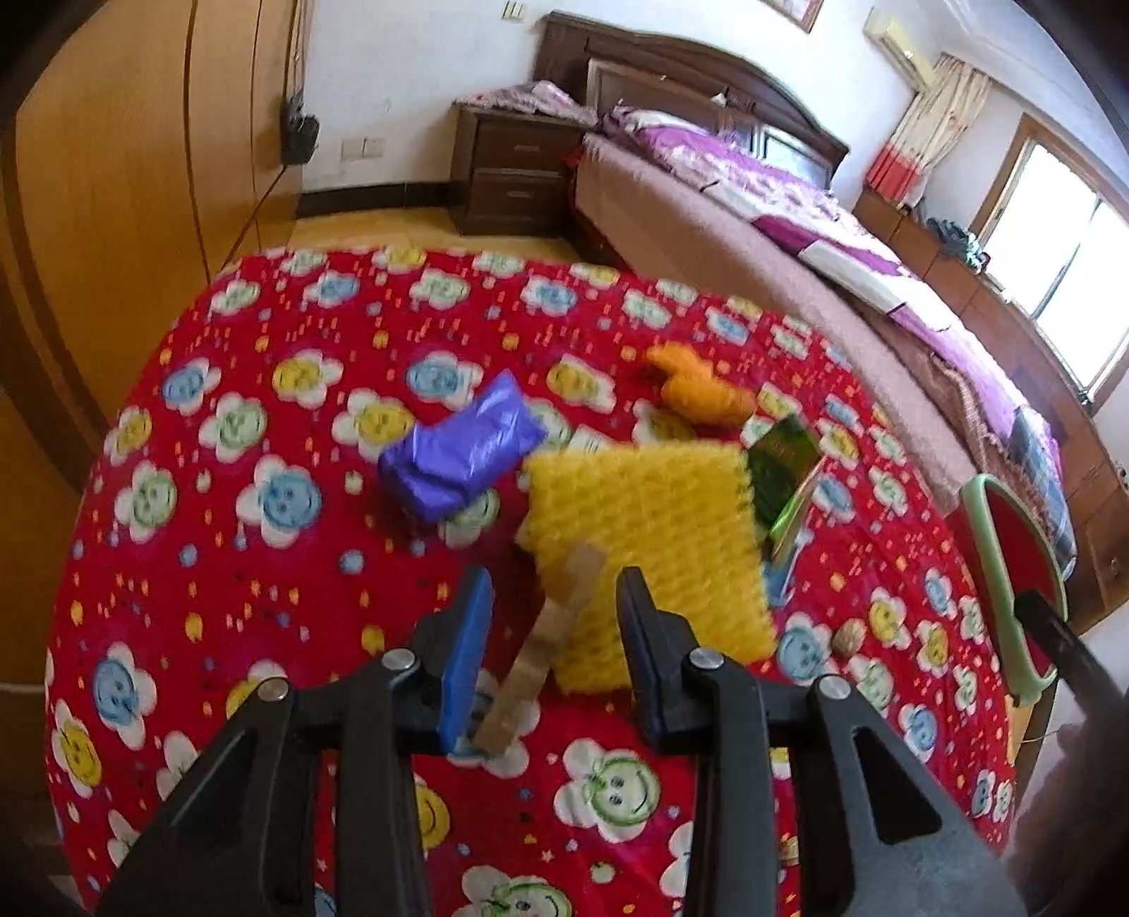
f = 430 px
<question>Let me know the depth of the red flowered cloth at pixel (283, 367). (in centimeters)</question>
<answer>19.1</answer>
